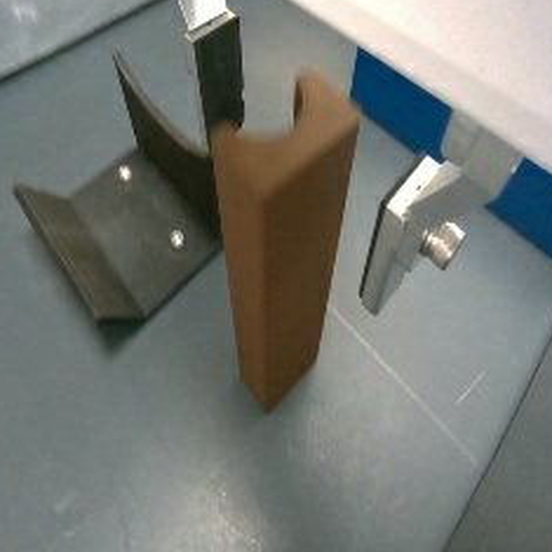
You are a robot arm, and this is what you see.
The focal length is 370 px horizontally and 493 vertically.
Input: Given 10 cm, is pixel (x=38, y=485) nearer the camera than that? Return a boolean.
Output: False
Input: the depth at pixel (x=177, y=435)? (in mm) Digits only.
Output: 229
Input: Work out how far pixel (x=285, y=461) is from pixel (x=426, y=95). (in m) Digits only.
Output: 0.249
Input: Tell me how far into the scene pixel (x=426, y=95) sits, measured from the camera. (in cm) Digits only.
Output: 30.8
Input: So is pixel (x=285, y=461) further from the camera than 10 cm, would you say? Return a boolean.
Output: True
